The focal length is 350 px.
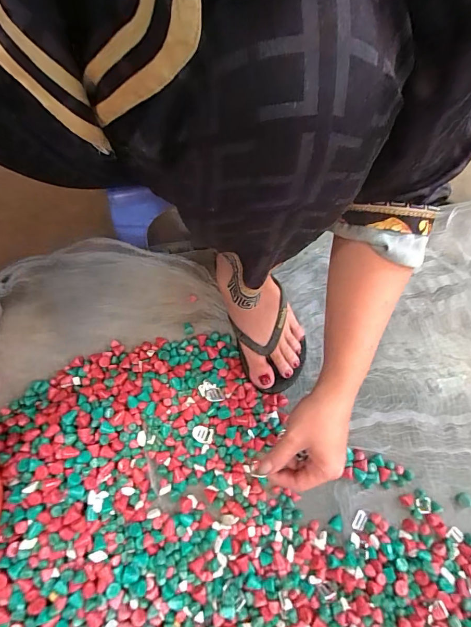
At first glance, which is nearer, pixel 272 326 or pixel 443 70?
pixel 443 70

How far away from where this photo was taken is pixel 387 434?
0.459m

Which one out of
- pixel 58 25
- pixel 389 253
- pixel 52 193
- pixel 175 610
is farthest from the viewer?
pixel 52 193

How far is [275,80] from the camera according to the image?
15.1 cm

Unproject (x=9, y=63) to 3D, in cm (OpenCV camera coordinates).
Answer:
(-10.9, -12.0, 16.9)

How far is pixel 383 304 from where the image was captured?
33.5 centimetres

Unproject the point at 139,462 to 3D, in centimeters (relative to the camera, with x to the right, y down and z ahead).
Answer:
(-11.6, 17.9, 42.9)

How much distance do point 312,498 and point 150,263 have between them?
383 mm

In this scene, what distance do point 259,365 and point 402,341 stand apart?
8.41 inches

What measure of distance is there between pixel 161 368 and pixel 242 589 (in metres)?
0.263

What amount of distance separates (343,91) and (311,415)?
271mm

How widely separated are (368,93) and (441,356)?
442 mm

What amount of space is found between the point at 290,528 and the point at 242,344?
9.00 inches

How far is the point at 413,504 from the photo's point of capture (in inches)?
17.22

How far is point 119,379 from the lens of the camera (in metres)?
0.454

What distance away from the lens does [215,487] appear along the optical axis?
1.417ft

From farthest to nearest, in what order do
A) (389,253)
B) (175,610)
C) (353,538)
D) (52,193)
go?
(52,193), (353,538), (175,610), (389,253)

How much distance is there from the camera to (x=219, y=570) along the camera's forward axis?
39.7cm

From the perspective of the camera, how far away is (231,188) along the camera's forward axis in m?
0.206

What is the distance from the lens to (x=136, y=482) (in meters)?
0.422

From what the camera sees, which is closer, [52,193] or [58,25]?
[58,25]

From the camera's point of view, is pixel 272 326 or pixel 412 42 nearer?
pixel 412 42

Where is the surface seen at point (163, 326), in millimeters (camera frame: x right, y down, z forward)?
(-104, 19, 508)
